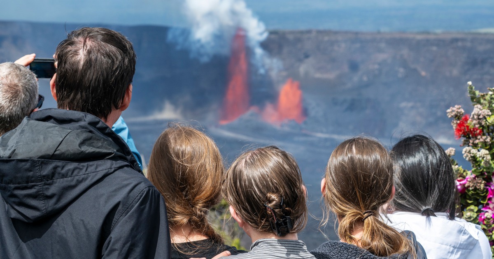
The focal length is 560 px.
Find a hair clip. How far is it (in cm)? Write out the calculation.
Position in the image: (279, 221)
Edge pixels: (265, 203), (288, 232)
Apparent size = sqrt((288 - 265)**2 + (232 - 203)**2) = 37 px
Physical size ~ 8.0 cm
Distance = focal length * physical size / apparent size = 560 * 8.0 / 37 = 121.1 cm
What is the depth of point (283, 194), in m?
1.233
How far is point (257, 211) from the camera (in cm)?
124.6
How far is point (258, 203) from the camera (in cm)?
123.8
